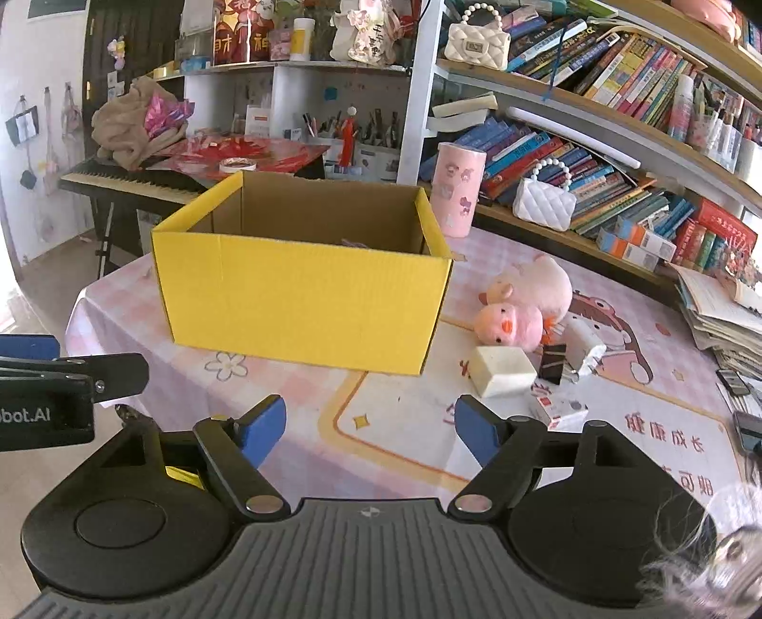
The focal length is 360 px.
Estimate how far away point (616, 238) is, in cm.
58.7
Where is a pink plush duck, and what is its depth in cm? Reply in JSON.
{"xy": [524, 325], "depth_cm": 33.0}
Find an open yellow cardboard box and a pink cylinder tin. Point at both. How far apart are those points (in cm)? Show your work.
Open yellow cardboard box: pixel (305, 299), depth ≈ 27.0 cm
Pink cylinder tin: pixel (456, 190), depth ≈ 56.4 cm
Difference in the image plane ≈ 28.2 cm
Depth difference = 56.4 - 27.0 = 29.4 cm
Distance = √(difference in the image plane² + depth difference²) = √(28.2² + 29.4²) = 40.7 cm
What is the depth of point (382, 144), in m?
0.852
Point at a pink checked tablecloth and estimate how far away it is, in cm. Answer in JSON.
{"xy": [405, 428], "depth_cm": 26.8}
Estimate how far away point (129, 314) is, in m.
0.329
